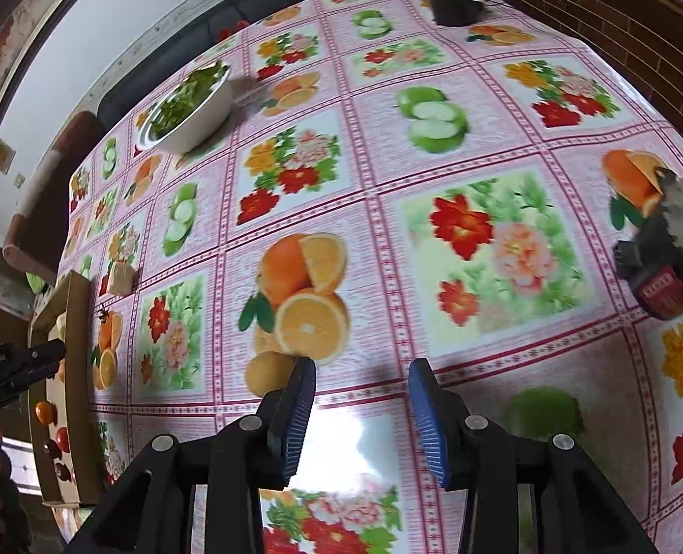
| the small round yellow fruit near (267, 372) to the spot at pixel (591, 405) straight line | 0.17 meters |
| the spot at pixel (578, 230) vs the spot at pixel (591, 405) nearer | the spot at pixel (591, 405) |
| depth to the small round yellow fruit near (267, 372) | 0.15 meters |
